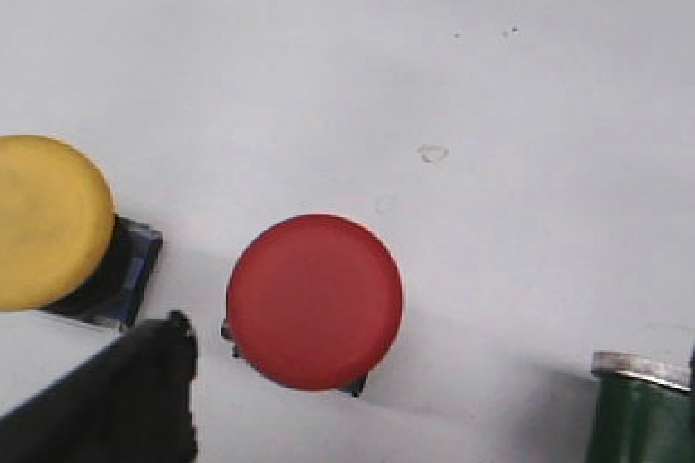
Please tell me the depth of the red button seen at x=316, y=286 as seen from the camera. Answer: 19.3 cm
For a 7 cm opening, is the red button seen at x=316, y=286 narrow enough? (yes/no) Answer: yes
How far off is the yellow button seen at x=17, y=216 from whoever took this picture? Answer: 18.7 cm
